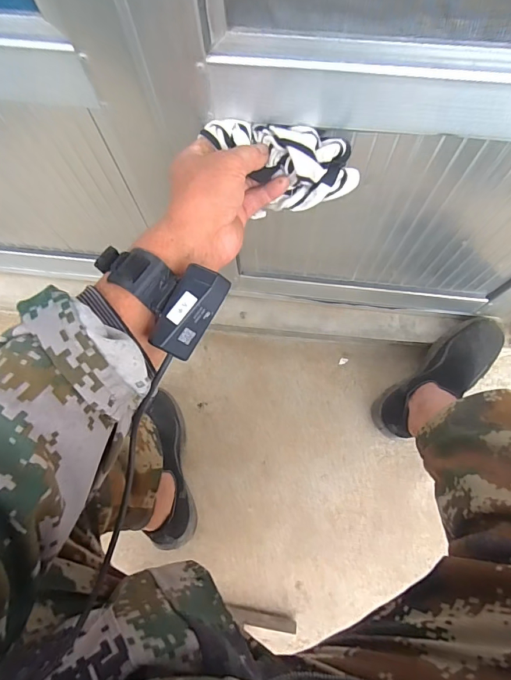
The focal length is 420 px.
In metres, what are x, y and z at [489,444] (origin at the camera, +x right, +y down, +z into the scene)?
(0.305, 0.136, 0.544)

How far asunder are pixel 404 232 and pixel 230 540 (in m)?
0.617

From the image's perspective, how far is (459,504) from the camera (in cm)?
50.1

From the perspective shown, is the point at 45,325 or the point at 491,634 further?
the point at 491,634

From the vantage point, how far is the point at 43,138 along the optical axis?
0.498 m

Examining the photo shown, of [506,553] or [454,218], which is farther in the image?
[454,218]

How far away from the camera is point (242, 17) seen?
1.066ft

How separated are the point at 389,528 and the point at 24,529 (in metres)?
0.702

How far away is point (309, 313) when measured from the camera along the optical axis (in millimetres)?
824

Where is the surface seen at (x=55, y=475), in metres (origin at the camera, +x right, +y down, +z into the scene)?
(-0.132, 0.090, 0.276)

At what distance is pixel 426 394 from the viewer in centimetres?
72.0

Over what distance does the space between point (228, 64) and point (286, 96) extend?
6.2 centimetres

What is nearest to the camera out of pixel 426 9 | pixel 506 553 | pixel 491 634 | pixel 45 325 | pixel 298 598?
pixel 45 325

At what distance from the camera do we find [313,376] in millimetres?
856

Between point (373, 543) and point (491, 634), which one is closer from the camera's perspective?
point (491, 634)

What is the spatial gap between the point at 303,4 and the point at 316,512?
75.4 cm

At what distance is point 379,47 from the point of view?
0.333m

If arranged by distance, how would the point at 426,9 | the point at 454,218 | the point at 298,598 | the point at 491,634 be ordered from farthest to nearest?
1. the point at 298,598
2. the point at 454,218
3. the point at 491,634
4. the point at 426,9

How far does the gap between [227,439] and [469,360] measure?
475 millimetres

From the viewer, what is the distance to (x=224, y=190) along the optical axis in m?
0.343

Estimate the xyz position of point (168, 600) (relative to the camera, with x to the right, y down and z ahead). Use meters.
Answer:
(-0.073, 0.219, 0.350)

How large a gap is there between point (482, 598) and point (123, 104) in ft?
1.921

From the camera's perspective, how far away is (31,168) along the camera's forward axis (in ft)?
1.860
